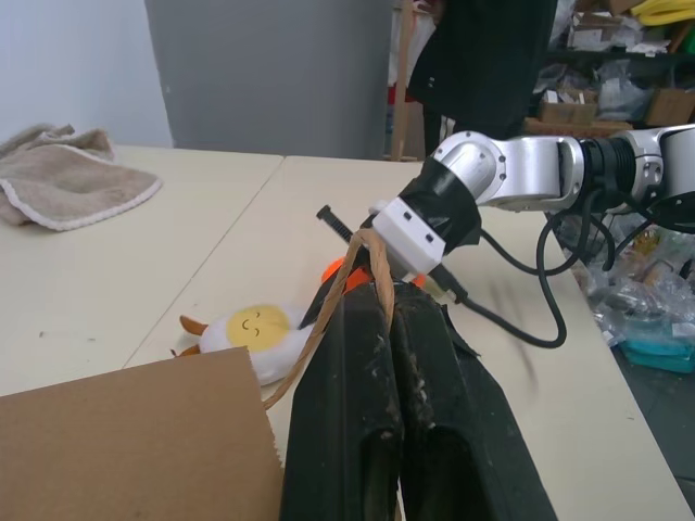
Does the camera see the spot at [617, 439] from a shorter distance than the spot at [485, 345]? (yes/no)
yes
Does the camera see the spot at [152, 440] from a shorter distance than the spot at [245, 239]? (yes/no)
yes
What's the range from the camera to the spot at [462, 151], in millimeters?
The camera is separated from the spot at [462, 151] by 302mm.
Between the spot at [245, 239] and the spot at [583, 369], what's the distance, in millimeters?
Between the spot at [245, 239] and the spot at [583, 369], the distance is 348mm.
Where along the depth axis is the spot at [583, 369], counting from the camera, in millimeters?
The distance from the camera to the spot at [583, 369] is 319mm.
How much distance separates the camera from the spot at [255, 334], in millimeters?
From where the picture was taken, the spot at [255, 334] is about 310mm away.
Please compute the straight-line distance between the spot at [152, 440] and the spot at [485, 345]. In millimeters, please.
The distance from the spot at [152, 440] to the spot at [485, 345] is 283mm.
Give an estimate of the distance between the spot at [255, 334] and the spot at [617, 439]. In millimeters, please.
The spot at [255, 334] and the spot at [617, 439] sit about 251mm from each other.
